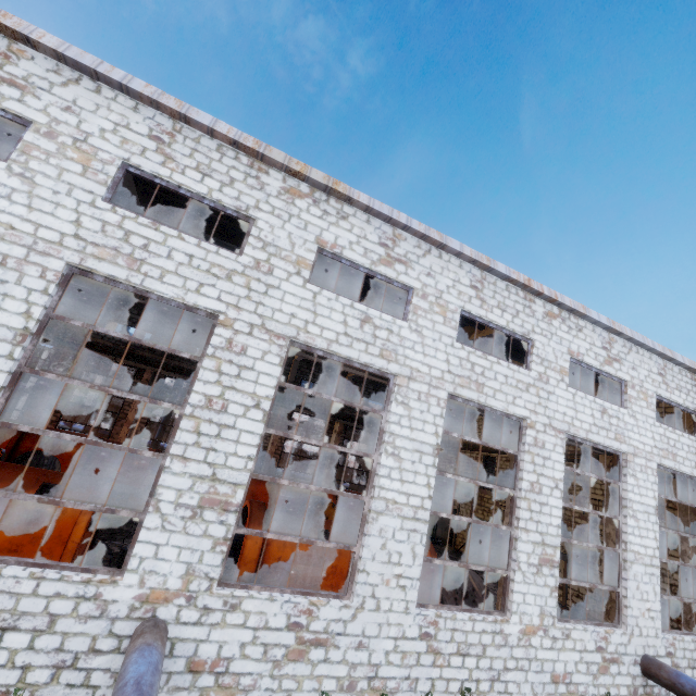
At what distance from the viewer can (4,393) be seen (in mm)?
6082

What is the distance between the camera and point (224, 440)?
23.4 feet

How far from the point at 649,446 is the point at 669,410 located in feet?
16.2

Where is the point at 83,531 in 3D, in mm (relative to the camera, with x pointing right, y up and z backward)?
(-6236, -4315, -8195)

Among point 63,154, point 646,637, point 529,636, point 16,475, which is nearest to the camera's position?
point 63,154

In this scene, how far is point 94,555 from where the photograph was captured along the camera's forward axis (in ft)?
32.6

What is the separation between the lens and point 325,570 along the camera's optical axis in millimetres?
10109

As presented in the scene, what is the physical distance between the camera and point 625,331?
12.5 m

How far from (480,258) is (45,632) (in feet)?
40.8

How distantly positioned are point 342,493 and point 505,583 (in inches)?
210

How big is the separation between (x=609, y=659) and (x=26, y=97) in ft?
64.5

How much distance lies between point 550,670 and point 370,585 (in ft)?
19.1

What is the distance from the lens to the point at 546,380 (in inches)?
429

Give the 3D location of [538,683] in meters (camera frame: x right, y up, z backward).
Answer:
(4.82, -8.47, -8.79)

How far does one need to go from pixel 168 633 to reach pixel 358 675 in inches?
157

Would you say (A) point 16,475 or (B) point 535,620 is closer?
(A) point 16,475

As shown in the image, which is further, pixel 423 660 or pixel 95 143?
pixel 423 660

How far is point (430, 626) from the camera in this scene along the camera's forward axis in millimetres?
8008

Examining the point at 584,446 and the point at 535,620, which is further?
the point at 584,446

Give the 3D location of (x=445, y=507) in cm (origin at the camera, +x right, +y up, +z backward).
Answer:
(714, -1168, -2552)

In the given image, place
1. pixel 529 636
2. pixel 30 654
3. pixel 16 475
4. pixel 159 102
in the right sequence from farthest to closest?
pixel 529 636
pixel 16 475
pixel 159 102
pixel 30 654

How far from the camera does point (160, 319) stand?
23828mm

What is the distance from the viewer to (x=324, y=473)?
25.6m
